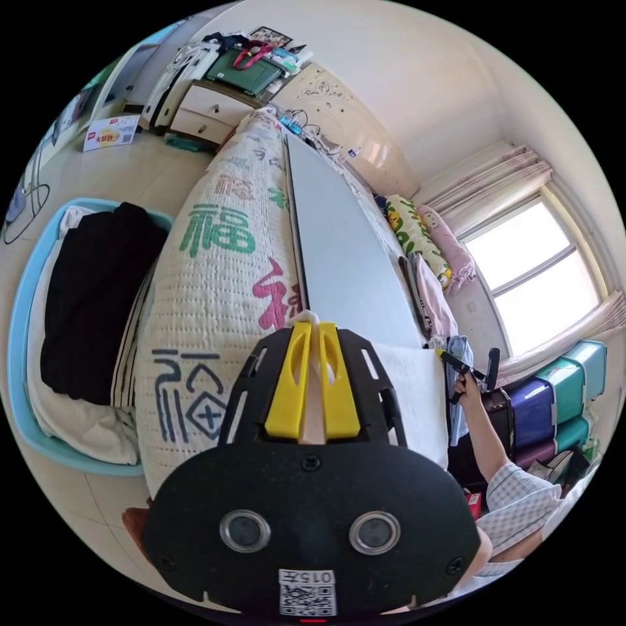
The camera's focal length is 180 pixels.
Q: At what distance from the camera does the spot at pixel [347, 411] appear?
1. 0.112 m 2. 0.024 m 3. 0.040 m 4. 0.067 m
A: 4.
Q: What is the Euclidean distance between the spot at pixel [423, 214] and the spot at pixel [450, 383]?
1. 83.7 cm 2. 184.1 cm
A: 2.
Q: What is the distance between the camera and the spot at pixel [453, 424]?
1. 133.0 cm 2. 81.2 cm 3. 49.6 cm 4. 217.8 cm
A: 3.
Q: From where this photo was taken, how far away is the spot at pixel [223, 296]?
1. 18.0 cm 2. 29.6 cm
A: 1.
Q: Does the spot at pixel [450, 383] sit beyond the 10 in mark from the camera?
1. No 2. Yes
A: 2.
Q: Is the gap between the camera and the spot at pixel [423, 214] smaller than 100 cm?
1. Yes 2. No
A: 2.
